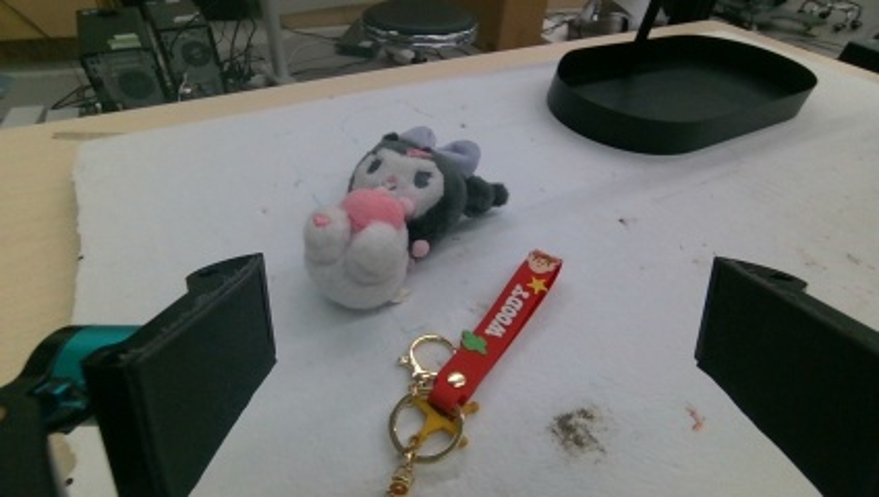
**How broad is the red Woody strap? In centimetres, please. Just the number.**
1.6

**How far away from the viewer does the dark plush toy at pixel (421, 170) sit? In centimetres, please. Just the number.**
23.3

**Compute the norm of the vector from the red Woody strap at pixel (486, 342) to the dark plush toy at pixel (421, 170). In centimetres, please. Just the number.**
9.2

